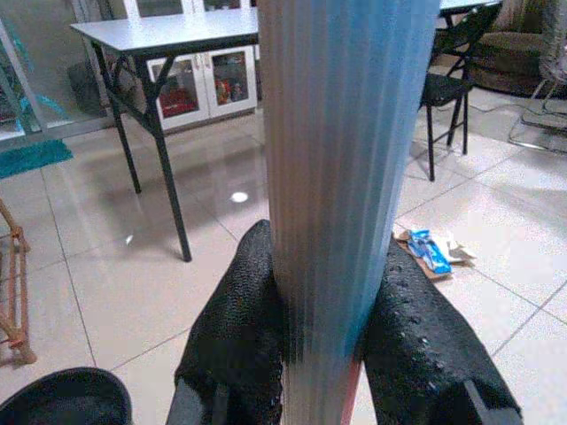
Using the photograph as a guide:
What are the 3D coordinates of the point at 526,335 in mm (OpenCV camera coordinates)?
(619, 319, 926)

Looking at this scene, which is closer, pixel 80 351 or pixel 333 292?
pixel 333 292

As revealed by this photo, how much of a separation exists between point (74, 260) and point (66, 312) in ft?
0.752

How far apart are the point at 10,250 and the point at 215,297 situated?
4.970 ft

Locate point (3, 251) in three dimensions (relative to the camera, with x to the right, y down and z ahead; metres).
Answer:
(-0.990, 0.137, 1.256)

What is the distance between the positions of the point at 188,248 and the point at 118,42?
1.996ft

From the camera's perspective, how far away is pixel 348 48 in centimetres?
4.9

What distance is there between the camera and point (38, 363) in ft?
2.949

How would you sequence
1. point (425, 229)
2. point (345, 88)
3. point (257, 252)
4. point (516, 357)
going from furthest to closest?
point (425, 229)
point (516, 357)
point (257, 252)
point (345, 88)

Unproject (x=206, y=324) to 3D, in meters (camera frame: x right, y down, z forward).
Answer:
(-0.014, 0.019, 0.062)

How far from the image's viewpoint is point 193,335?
6.4 centimetres

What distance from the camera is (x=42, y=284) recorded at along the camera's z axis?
111.7 centimetres

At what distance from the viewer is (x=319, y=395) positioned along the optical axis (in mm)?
86

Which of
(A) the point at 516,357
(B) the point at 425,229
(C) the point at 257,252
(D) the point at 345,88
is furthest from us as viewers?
(B) the point at 425,229

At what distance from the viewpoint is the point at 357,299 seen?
63 millimetres

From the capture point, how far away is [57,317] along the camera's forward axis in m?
1.011

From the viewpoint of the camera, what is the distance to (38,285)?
3.658 feet

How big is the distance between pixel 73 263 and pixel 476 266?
1.306 meters

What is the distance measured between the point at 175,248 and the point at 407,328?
125.4 cm

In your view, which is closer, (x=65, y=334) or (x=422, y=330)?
(x=422, y=330)

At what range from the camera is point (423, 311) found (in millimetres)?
62

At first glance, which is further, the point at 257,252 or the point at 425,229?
the point at 425,229
